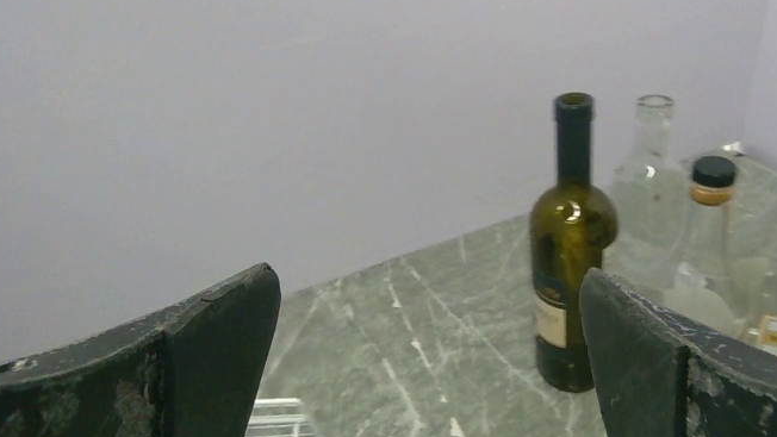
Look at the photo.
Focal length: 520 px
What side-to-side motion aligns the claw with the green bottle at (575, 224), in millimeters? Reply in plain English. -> Laterally, the green bottle at (575, 224) lies away from the gripper tips by 104 mm to the right.
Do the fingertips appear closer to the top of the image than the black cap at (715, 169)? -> No.
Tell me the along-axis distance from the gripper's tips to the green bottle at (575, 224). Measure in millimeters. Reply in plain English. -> The fingertips would draw level with the green bottle at (575, 224) after a forward move of 172 mm.
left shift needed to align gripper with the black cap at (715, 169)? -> no
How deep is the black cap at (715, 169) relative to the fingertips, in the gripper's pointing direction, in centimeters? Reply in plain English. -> To be level with the black cap at (715, 169), the gripper must still advance 16.2 cm.
